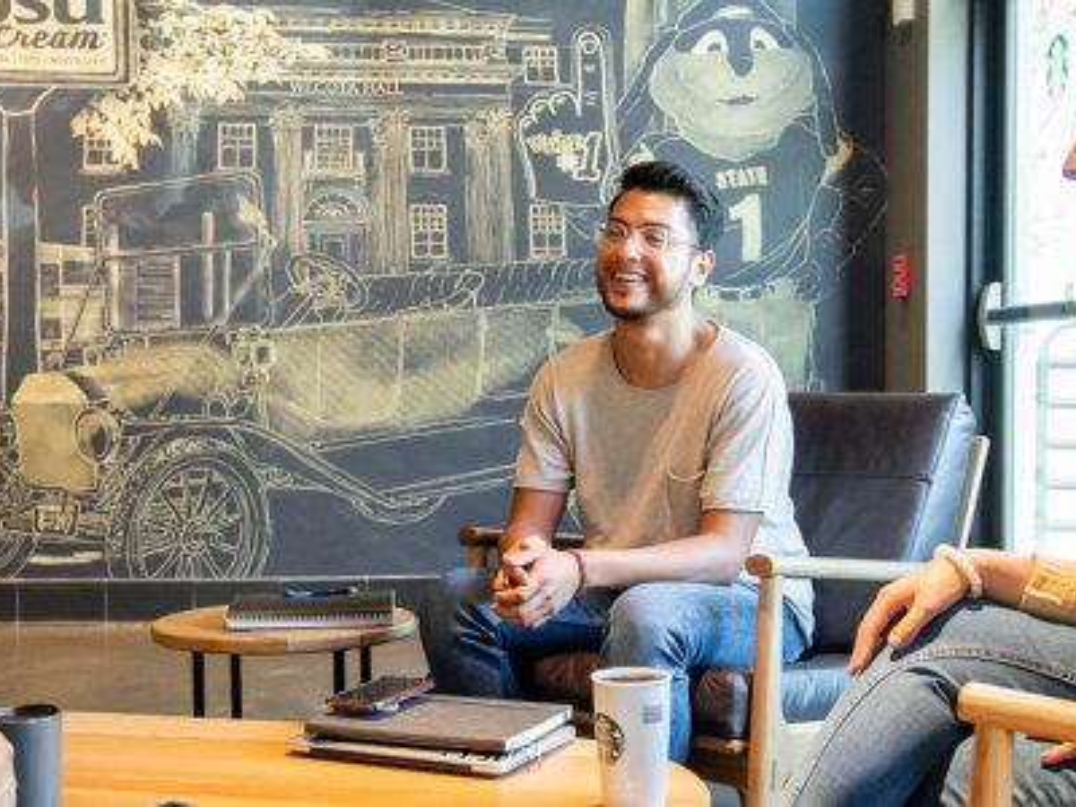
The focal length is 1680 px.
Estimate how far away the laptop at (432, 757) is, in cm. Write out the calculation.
Edge pixels: (288, 750), (576, 738)
Physical size ≈ 33.6 cm
Size in the image = √((576 − 288)² + (750 − 738)²) = 288 px
Distance from the camera = focal length × physical size ÷ size in the image = 1680 × 33.6 ÷ 288 = 196.0 cm
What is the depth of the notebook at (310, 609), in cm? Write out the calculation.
Edge pixels: (225, 612), (396, 610)
Physical size ≈ 31.3 cm
Size in the image = √((396 − 225)² + (612 − 610)²) = 171 px
Distance from the camera = focal length × physical size ÷ size in the image = 1680 × 31.3 ÷ 171 = 307.5 cm
